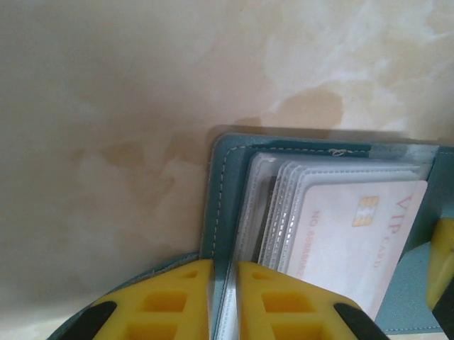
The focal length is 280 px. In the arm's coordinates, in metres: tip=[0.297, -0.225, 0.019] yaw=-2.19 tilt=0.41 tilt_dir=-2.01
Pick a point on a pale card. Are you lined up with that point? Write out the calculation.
Pale card: pixel (354, 237)
Going straight down, the gripper lands at: (223, 271)
Offset right in the image ≈ 0.045 m
Offset up in the image ≈ 0.009 m
Image right, in the arm's axes = (cos(yaw), sin(yaw)) = (cos(-2.19), sin(-2.19)) = (-0.580, -0.814)
Image up, in the arm's axes = (-sin(yaw), cos(yaw)) = (0.814, -0.580)
Move = offset right × image right + offset up × image up = 0.045 × (-0.580, -0.814) + 0.009 × (0.814, -0.580) = (-0.019, -0.042) m
Target = tip + move = (0.297, -0.225) + (-0.019, -0.042) = (0.278, -0.267) m
Distance to move = √((-0.019)² + (-0.042)²) = 0.046 m
Lined up (within 0.02 m)? 0.046 ≥ 0.02, so no
